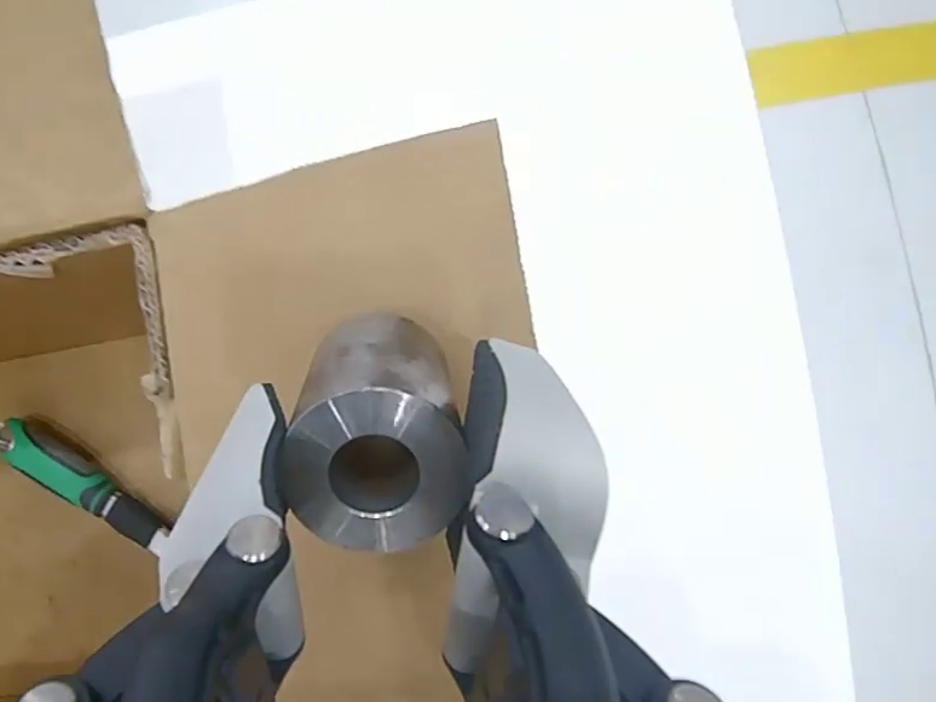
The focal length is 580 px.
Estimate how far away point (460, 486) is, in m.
0.112
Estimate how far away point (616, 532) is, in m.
0.336
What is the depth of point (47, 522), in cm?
36.5
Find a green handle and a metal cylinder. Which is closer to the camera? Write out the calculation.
Green handle: at (23, 441), depth ≈ 34.3 cm
Metal cylinder: at (373, 468), depth ≈ 11.6 cm
Compare the depths: 11.6 < 34.3
Closer: metal cylinder
